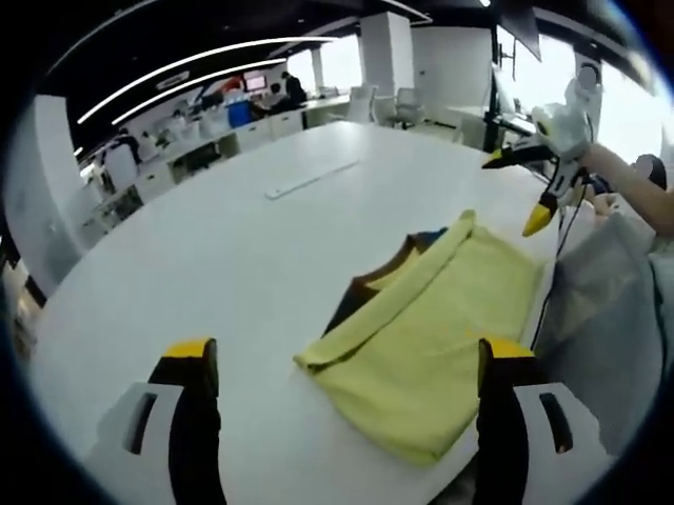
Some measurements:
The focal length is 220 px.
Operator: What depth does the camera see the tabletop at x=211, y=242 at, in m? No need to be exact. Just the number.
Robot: 0.40
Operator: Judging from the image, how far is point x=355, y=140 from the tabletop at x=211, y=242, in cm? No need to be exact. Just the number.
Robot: 68
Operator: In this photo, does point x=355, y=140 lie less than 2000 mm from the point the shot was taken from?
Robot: Yes.
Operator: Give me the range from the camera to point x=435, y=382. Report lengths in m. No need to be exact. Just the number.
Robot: 0.18
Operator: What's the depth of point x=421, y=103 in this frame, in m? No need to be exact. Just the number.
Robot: 3.15
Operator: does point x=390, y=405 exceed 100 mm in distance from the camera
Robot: Yes.
